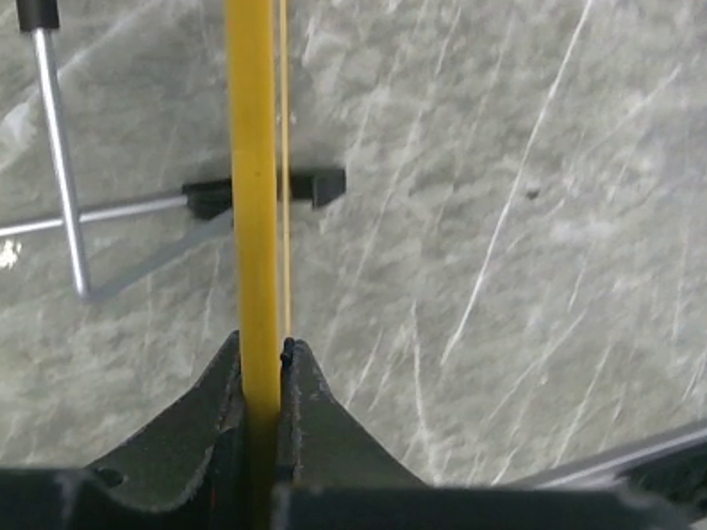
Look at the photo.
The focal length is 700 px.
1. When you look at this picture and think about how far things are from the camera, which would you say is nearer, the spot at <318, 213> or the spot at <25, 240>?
spot at <25, 240>
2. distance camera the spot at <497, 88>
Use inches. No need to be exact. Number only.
15
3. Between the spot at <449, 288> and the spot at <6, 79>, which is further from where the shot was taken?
spot at <449, 288>
